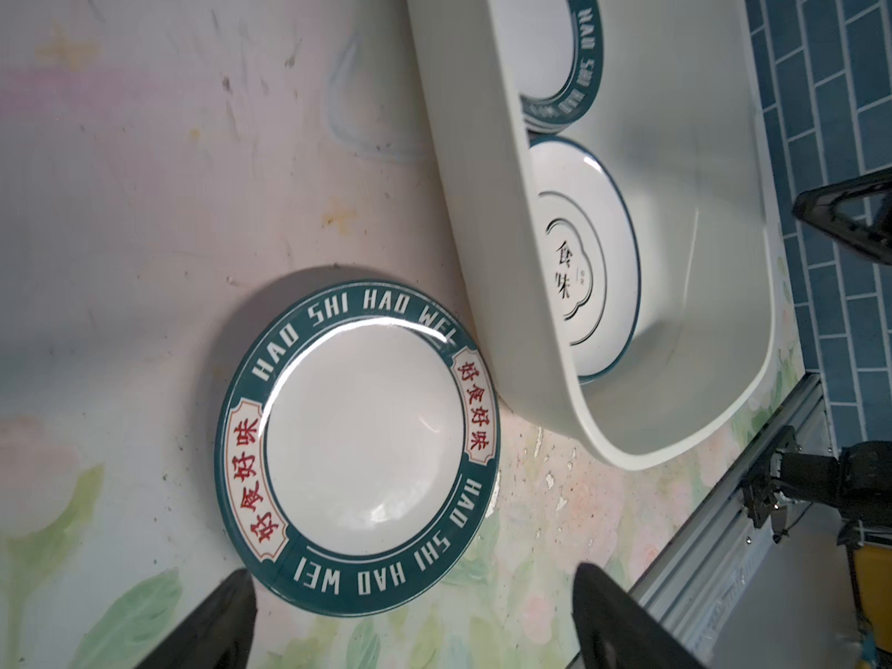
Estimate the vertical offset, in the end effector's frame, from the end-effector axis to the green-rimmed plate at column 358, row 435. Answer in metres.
Down 0.052 metres.
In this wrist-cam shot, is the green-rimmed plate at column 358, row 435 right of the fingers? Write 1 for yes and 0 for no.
0
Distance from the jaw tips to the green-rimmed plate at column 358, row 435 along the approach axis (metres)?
Approximately 0.127 metres.
